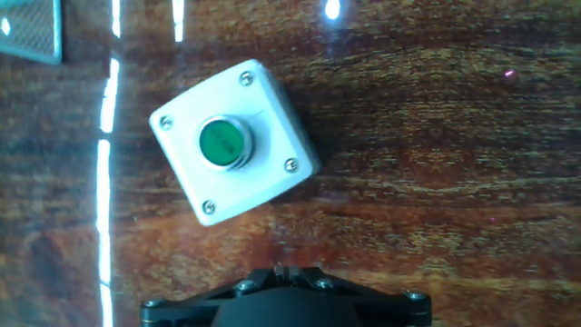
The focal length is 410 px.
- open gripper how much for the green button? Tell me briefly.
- To fit around the green button, the fingers should spread 2.3 centimetres.
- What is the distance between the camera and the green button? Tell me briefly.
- Measured from the camera, the green button is 20.9 centimetres away.
